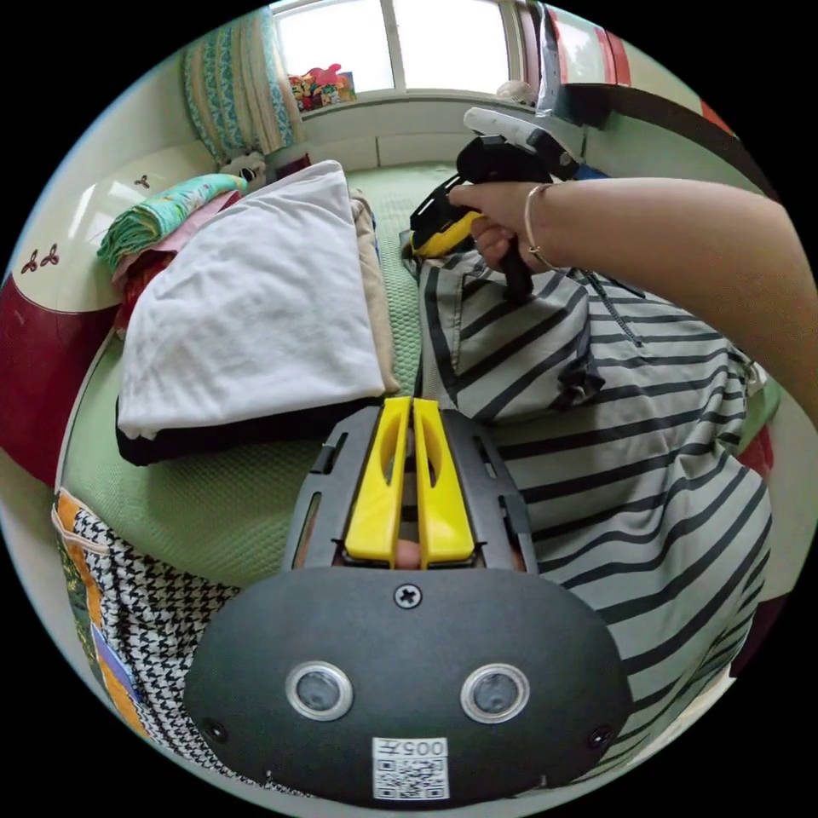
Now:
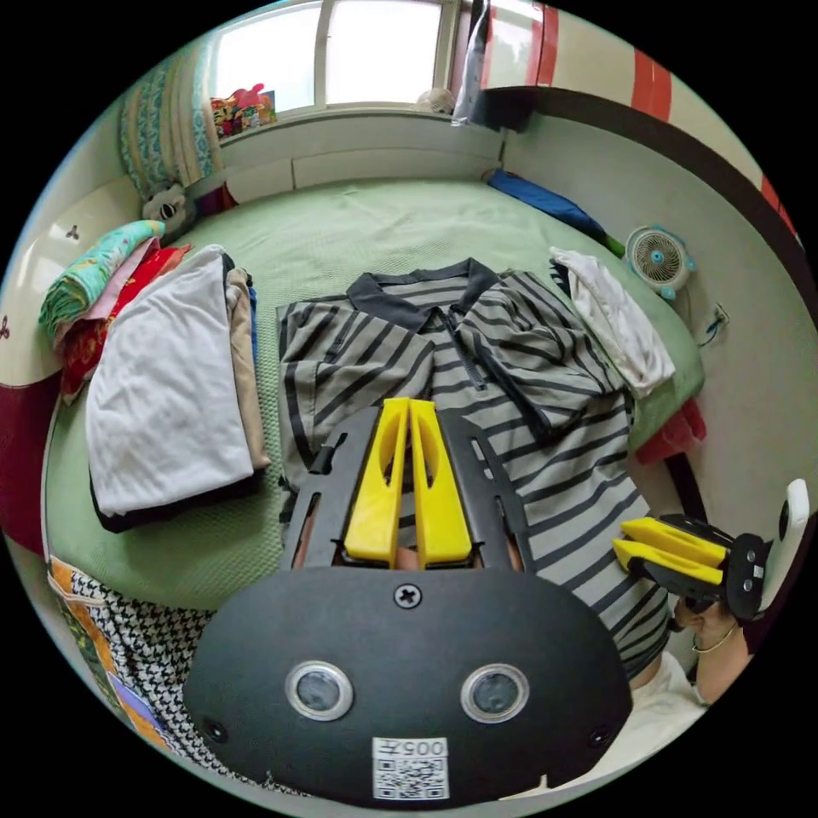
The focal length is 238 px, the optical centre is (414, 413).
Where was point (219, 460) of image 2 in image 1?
[331, 365]
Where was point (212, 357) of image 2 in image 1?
[336, 246]
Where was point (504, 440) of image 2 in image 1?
[666, 404]
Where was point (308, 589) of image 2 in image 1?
on the gripper
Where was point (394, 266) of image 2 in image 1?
hidden
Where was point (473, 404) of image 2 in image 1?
[635, 361]
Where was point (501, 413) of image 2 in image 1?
[660, 376]
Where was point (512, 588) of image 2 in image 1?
on the gripper
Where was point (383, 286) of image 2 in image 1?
hidden
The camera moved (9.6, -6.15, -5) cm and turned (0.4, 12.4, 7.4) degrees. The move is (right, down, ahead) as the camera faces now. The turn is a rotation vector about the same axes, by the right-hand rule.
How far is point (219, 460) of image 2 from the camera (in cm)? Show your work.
Same point in image 1: (331, 365)
Lens distortion: too large to triangulate
Depth ≈ 17.0 cm
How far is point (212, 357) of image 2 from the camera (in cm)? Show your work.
Same point in image 1: (336, 246)
Lens distortion: too large to triangulate
Depth ≈ 18.8 cm
